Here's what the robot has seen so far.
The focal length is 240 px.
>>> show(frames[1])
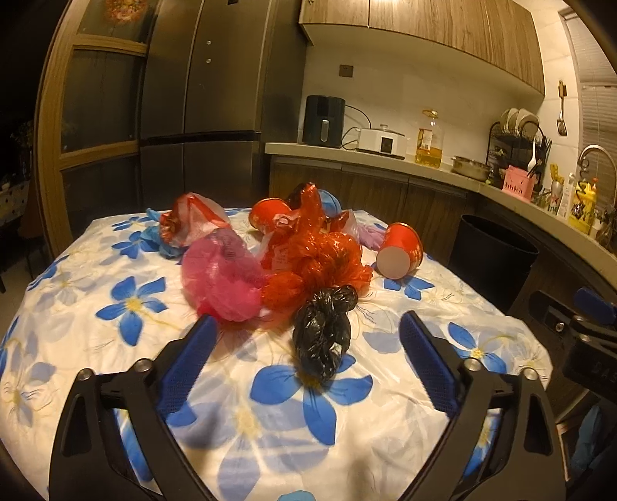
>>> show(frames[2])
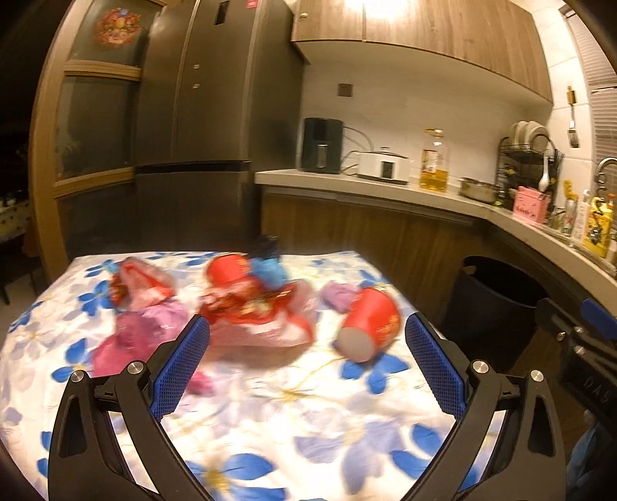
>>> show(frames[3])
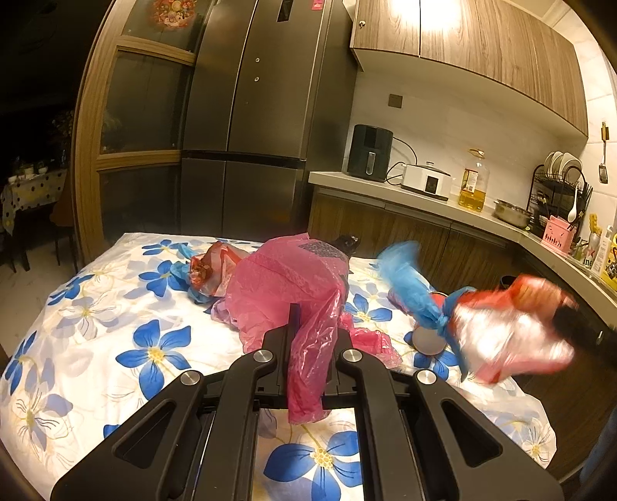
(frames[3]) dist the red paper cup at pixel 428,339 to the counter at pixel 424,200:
28.5 inches
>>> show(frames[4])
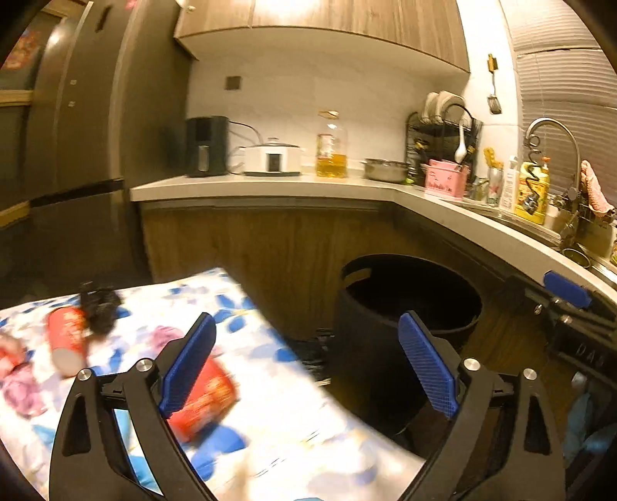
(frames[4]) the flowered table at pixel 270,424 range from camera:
7.4 inches
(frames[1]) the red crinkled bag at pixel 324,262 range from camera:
8.8 inches
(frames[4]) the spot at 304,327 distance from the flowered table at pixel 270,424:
33.3 inches
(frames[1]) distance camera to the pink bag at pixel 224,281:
6.7 inches
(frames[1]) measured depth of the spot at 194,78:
29.8 inches
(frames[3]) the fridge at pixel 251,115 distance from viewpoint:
34.3 inches
